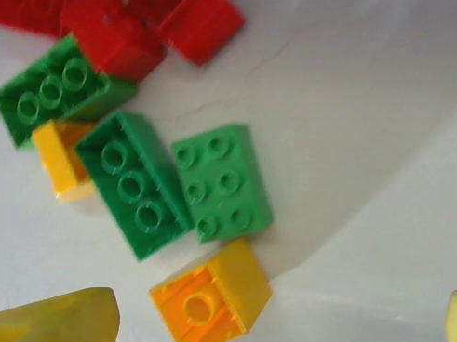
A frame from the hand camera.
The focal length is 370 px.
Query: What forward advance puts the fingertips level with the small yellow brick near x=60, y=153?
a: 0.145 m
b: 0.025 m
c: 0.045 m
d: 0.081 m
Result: d
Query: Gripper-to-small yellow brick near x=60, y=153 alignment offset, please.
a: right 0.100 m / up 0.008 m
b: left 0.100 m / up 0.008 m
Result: b
